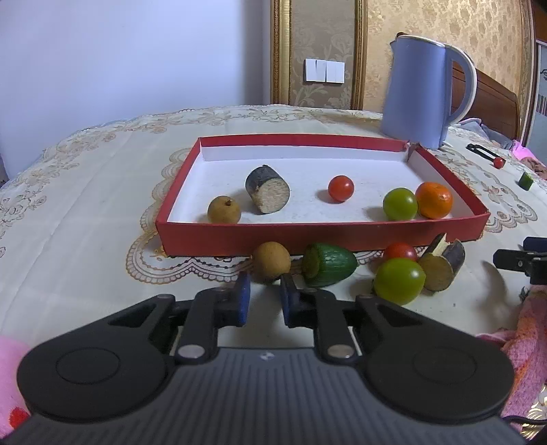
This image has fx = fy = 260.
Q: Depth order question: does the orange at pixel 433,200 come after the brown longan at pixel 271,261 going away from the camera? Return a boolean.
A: true
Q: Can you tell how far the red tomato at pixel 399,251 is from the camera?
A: approximately 16.5 centimetres
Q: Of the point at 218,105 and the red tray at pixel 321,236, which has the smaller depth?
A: the red tray at pixel 321,236
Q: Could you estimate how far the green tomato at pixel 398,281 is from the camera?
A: approximately 13.7 centimetres
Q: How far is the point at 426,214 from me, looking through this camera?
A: approximately 22.5 centimetres
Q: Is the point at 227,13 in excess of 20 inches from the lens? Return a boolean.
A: true
